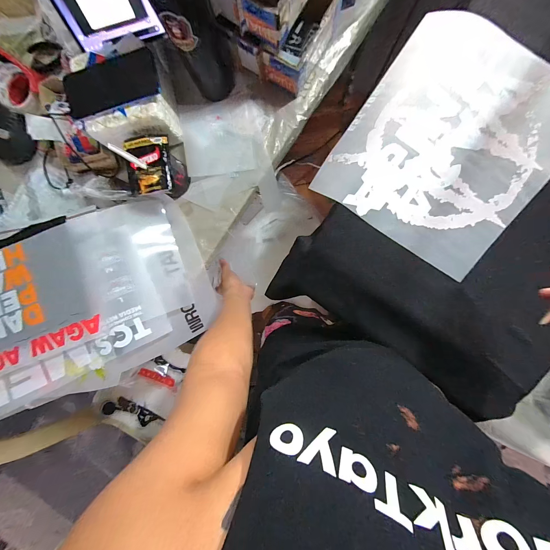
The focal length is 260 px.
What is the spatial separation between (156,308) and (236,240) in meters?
0.357

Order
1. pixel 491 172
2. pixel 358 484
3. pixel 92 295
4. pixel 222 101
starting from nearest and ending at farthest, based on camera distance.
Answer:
pixel 358 484
pixel 491 172
pixel 92 295
pixel 222 101

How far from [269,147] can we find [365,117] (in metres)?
0.203

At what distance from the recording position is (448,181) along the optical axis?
15.65 inches

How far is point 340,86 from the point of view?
1104 millimetres

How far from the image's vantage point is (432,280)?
1.322 ft

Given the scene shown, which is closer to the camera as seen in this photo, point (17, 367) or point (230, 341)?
point (230, 341)

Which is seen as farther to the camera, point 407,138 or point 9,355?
point 9,355

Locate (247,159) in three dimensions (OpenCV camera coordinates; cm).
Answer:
(-5.9, -24.8, 55.1)

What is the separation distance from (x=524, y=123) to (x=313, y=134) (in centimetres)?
95.1

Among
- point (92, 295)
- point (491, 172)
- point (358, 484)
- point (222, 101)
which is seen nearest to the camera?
point (358, 484)

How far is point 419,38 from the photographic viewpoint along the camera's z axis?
419 mm

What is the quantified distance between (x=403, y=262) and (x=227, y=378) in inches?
12.55

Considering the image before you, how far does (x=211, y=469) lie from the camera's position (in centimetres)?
21.1

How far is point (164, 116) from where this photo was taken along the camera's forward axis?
48.6 centimetres

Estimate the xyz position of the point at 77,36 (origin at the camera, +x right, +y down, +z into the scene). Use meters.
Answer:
(-0.347, -0.420, 0.451)

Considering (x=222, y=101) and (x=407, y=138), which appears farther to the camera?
(x=222, y=101)

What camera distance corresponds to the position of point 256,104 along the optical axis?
1.833ft

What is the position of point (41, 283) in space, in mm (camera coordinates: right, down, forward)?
(-449, 17, 492)

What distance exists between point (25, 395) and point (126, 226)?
409 millimetres

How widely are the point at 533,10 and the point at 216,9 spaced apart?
51.2 centimetres

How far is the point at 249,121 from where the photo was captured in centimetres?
55.4

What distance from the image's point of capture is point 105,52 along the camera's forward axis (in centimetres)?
45.8
